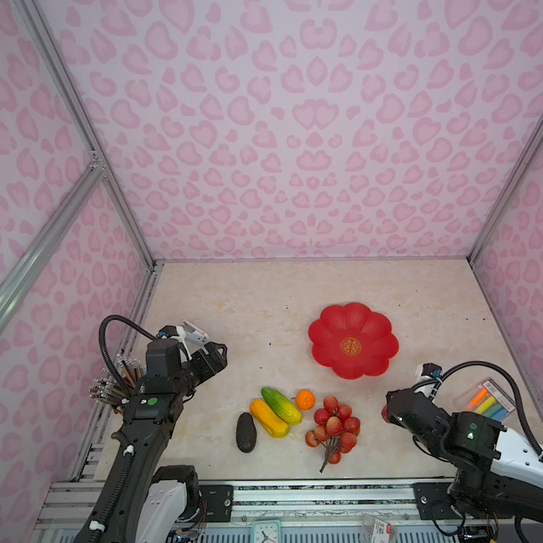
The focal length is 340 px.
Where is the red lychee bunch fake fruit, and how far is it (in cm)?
(335, 429), 76.6 cm
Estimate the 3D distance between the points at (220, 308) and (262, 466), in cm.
49.7
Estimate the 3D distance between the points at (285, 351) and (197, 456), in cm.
35.4
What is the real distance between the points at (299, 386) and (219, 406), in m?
0.218
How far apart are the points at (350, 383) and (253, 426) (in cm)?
28.4
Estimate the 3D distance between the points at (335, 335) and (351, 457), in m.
0.341
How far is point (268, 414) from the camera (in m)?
0.845
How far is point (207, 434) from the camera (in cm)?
84.7
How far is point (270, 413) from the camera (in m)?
0.848
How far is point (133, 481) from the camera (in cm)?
46.6
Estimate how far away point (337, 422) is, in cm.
77.5
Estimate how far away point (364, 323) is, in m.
1.035
